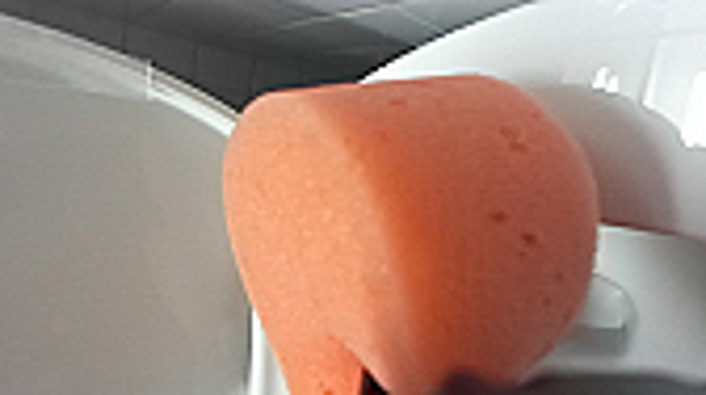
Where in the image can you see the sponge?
(422, 233)

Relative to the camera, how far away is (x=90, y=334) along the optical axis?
23.8 cm

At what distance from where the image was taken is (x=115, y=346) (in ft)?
0.801

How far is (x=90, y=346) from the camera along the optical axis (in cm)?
23.8

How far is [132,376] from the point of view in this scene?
0.817 feet
